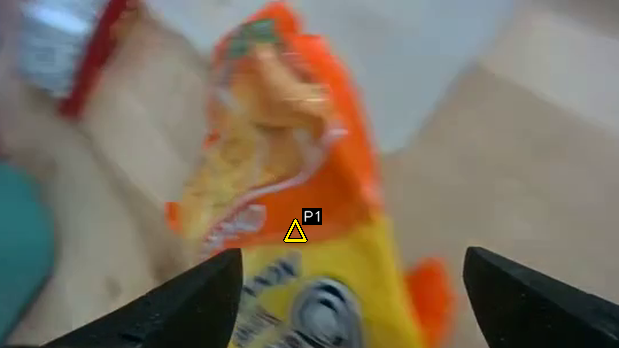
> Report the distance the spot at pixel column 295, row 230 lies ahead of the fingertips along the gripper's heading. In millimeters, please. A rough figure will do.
8 mm
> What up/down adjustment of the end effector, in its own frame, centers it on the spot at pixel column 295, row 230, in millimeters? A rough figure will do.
up 8 mm
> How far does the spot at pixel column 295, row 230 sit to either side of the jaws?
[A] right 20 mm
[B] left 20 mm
[B] left 20 mm
